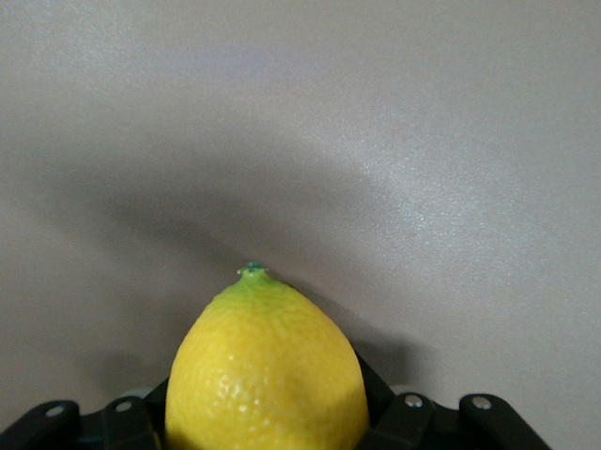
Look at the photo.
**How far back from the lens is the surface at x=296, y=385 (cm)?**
10.0 centimetres

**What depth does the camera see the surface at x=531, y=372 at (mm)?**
144 millimetres

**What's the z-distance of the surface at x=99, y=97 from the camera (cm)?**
13.9 centimetres

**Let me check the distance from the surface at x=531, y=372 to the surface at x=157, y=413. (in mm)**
140 millimetres

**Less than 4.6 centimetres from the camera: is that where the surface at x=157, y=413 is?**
no

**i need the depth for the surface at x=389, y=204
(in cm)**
13.9 centimetres

